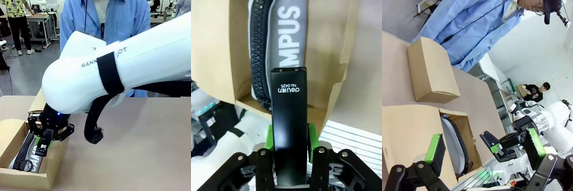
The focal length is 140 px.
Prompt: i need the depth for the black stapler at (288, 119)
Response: Around 10.9 cm.

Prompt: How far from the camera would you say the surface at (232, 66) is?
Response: About 25.1 cm from the camera.

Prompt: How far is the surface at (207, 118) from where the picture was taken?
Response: Somewhere near 168.4 cm.

